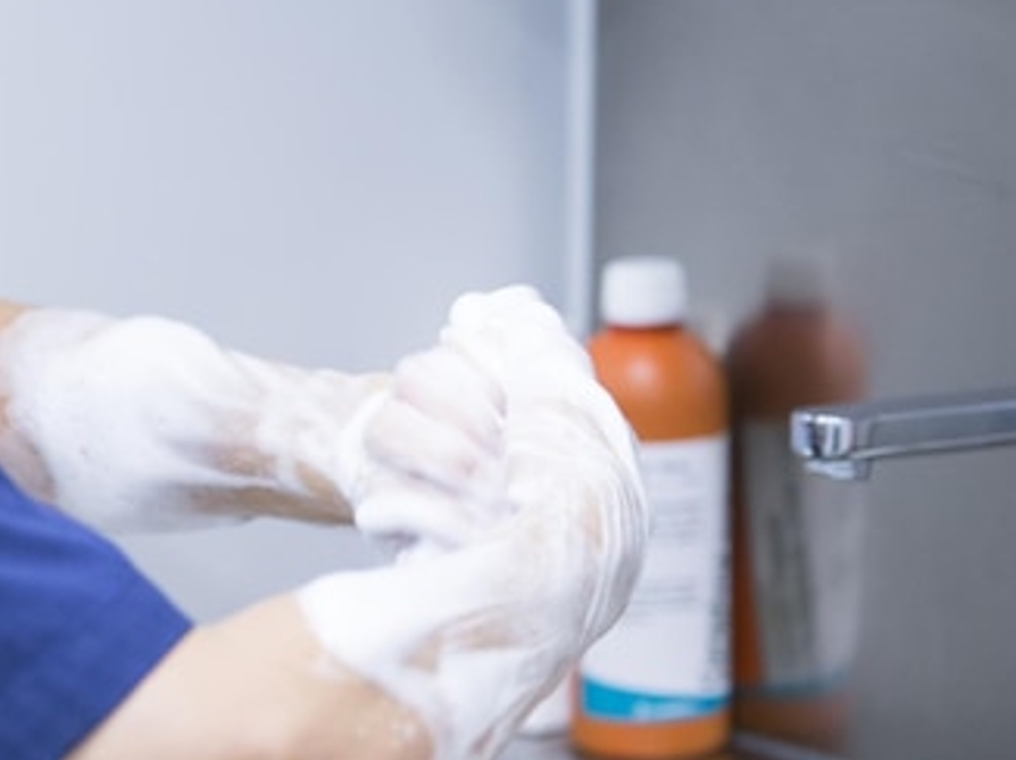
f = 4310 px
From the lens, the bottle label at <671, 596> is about six feet away.
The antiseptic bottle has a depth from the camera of six feet.
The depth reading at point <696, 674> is six feet.
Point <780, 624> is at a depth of six feet.
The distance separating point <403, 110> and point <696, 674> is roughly one foot.
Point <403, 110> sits six feet from the camera.
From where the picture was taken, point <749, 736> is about six feet away.
